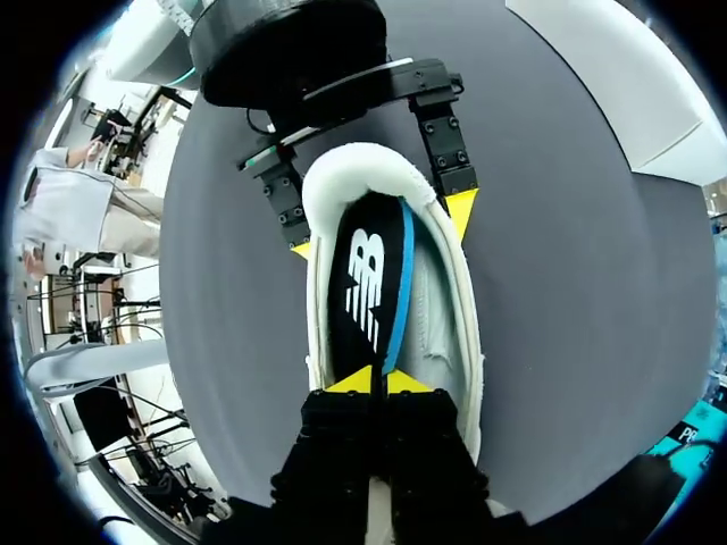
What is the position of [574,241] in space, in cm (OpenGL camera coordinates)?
(16.3, 3.2, -15.0)

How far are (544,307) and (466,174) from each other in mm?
123

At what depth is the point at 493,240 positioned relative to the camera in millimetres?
168

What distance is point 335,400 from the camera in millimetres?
81

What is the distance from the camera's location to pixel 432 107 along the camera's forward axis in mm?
95

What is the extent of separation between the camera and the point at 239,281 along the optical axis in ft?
0.725

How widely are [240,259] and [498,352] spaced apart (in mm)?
260

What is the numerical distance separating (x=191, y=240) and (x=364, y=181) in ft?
0.994

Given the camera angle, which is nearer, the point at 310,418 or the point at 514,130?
the point at 310,418

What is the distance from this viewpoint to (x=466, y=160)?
113 millimetres

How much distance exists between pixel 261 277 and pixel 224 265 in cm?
6.3

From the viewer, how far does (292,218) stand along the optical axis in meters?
0.133

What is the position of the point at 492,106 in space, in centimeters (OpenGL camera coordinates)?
(10.7, 16.6, -16.6)

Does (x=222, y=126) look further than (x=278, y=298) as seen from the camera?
Yes

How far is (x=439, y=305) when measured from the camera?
0.344 ft

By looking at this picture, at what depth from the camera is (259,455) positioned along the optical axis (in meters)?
0.218

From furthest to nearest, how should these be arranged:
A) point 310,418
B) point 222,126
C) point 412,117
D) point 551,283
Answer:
point 222,126 → point 412,117 → point 551,283 → point 310,418
